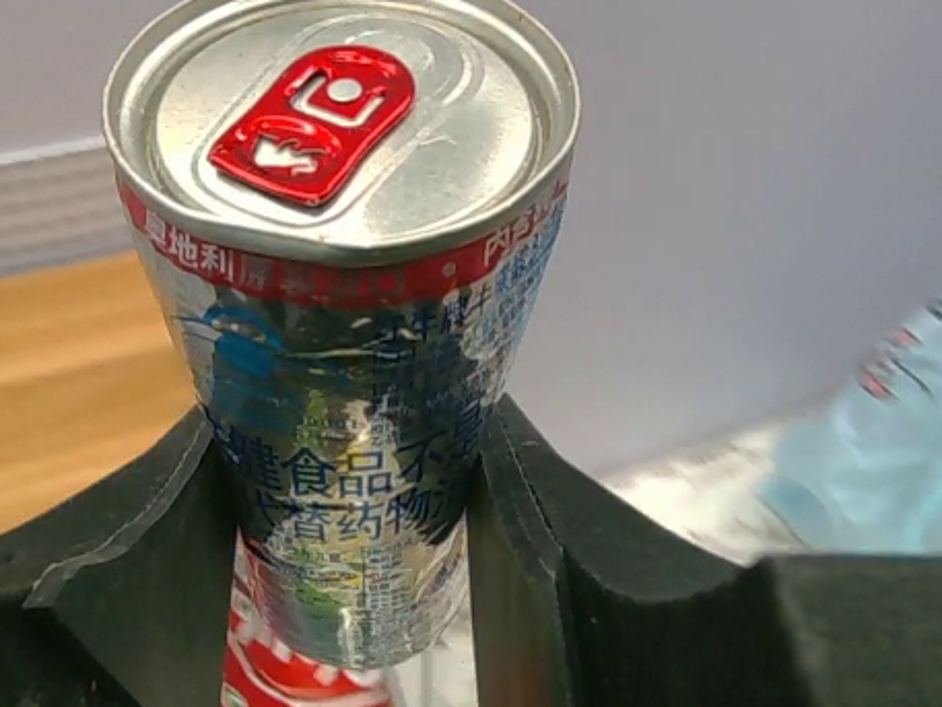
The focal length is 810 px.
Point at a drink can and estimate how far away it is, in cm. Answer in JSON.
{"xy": [343, 135], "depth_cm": 8.1}
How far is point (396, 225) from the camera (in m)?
0.073
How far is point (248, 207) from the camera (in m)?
0.076
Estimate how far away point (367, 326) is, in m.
0.079
